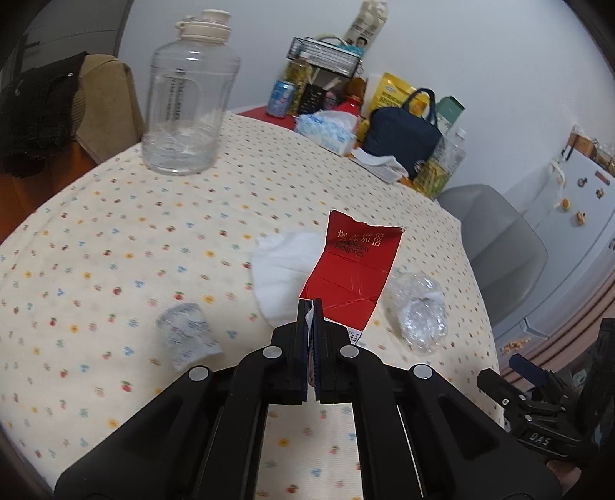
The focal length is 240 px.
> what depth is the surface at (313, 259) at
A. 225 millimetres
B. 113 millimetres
A. 225 millimetres
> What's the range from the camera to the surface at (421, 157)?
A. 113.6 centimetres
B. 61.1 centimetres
B. 61.1 centimetres
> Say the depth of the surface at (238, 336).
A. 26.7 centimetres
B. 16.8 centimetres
B. 16.8 centimetres
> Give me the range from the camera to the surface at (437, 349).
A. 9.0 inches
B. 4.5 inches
A. 9.0 inches
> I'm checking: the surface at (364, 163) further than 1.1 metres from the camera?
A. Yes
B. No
B. No
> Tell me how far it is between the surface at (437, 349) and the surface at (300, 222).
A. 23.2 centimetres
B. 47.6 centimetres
A. 23.2 centimetres
